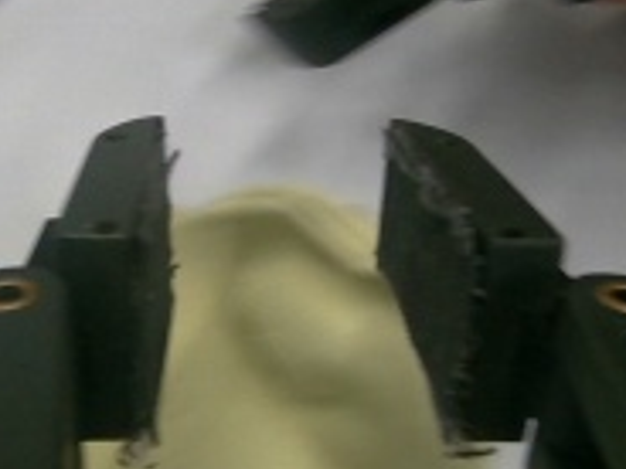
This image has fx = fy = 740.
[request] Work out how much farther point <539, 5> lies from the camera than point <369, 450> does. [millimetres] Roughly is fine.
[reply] Around 104 millimeters, I think.
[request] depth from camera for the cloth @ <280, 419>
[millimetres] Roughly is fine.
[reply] Approximately 149 millimeters.
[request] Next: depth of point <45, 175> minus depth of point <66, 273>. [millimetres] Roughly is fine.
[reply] By about 102 millimeters.
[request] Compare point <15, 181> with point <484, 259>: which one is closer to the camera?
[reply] Point <484, 259> is in front.
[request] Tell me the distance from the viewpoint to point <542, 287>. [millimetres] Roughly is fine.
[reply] The camera is 84 millimeters from point <542, 287>.
